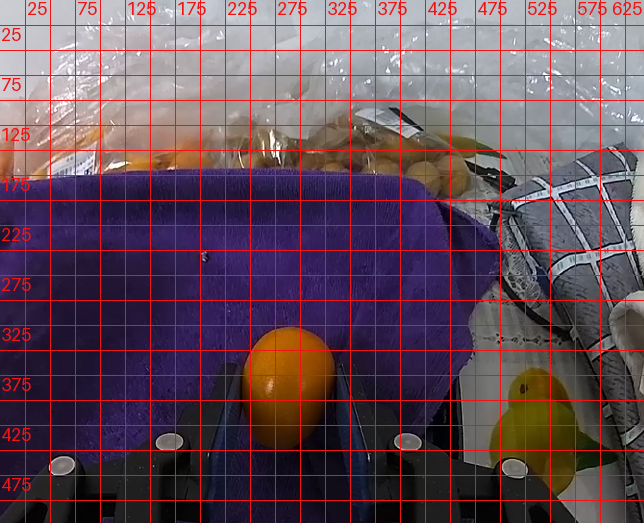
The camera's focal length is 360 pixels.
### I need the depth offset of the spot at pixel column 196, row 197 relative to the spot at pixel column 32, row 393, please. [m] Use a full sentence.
Behind the spot at pixel column 32, row 393, at a greater camera distance, sits the spot at pixel column 196, row 197, by 0.060 metres.

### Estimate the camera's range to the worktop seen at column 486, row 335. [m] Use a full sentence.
Measured from the camera, the worktop seen at column 486, row 335 is 0.160 metres away.

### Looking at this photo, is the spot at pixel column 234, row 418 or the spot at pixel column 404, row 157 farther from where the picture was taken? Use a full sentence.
Out of the spot at pixel column 234, row 418 and the spot at pixel column 404, row 157, the one further from the camera is the spot at pixel column 404, row 157.

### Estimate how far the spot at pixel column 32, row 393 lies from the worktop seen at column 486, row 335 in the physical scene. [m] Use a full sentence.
distance from the worktop seen at column 486, row 335 to the spot at pixel column 32, row 393 is roughly 0.227 metres

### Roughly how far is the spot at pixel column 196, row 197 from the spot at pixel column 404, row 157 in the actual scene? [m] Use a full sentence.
The real-world distance between the spot at pixel column 196, row 197 and the spot at pixel column 404, row 157 is approximately 0.122 metres.

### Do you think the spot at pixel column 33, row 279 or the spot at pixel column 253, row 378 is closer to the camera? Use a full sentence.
Comparing the spot at pixel column 33, row 279 with the spot at pixel column 253, row 378, the nearer to the camera is the spot at pixel column 253, row 378.

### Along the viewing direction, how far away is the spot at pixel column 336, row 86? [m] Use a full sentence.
The estimated depth of the spot at pixel column 336, row 86 from the camera is 0.156 metres.

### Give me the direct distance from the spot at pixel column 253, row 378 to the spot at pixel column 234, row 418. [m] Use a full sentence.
The straight-line distance between the spot at pixel column 253, row 378 and the spot at pixel column 234, row 418 is 0.017 metres.

